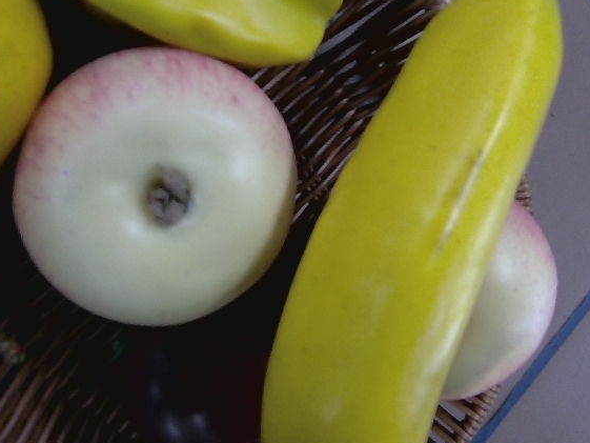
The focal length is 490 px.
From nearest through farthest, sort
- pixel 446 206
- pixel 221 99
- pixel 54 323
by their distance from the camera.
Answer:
pixel 446 206
pixel 221 99
pixel 54 323

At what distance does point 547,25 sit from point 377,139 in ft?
0.161

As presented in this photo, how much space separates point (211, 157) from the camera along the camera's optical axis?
118 mm

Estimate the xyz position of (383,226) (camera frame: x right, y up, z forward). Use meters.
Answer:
(0.019, -0.001, 0.105)

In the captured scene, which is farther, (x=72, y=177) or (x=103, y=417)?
(x=103, y=417)

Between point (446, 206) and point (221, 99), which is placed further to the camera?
point (221, 99)

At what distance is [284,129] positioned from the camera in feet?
0.457

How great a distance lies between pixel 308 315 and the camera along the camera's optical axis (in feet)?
0.361

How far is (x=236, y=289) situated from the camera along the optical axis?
0.131 meters

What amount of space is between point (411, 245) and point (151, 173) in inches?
2.43

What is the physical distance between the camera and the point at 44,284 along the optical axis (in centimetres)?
17.7

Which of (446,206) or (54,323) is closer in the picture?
(446,206)

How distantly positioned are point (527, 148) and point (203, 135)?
0.248 feet

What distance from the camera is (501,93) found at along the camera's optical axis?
0.352ft

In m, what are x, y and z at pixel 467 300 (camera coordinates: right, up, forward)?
(0.037, -0.017, 0.106)

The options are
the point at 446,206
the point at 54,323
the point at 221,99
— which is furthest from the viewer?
the point at 54,323

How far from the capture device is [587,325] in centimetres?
29.9

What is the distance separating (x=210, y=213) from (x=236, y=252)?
1.2 cm

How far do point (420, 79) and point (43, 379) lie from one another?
0.542 ft

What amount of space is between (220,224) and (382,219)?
0.134 feet

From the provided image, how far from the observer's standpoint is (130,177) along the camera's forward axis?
11.2 centimetres

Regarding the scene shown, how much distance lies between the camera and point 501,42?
0.111 metres

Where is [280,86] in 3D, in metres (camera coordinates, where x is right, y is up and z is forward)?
(-0.006, 0.054, 0.193)
